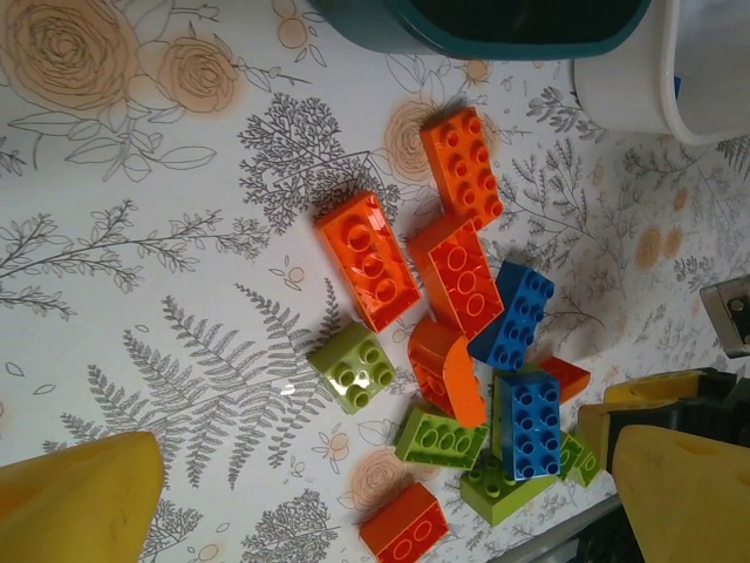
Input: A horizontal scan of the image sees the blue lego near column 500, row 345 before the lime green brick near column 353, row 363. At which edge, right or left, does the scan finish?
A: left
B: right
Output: A: left
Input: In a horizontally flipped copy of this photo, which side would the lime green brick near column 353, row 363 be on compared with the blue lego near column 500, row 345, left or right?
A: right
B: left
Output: A: right
